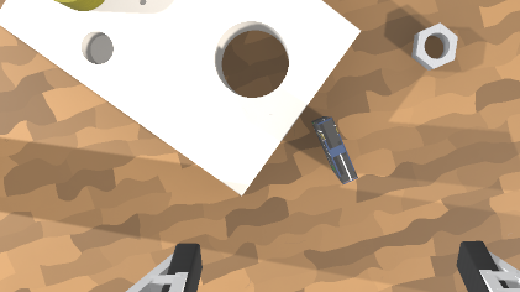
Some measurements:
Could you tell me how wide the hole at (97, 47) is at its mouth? Approx. 0.019m
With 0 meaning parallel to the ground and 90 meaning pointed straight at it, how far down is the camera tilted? Approx. 85 degrees
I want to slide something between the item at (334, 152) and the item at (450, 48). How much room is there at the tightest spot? Approx. 0.072m
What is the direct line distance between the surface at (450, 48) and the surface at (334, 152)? Approx. 0.119m
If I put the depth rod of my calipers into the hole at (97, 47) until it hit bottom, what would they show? Approx. 0.015m
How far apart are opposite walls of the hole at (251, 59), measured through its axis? Approx. 0.046m
